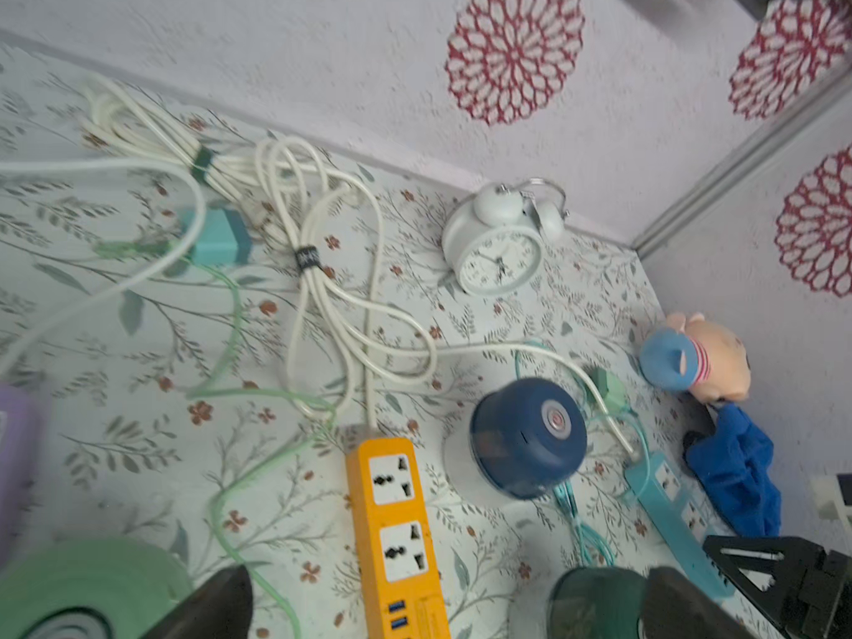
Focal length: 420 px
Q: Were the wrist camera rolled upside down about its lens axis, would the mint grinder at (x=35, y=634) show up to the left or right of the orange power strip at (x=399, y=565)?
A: Right.
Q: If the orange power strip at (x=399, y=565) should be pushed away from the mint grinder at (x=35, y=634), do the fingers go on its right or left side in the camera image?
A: Left.
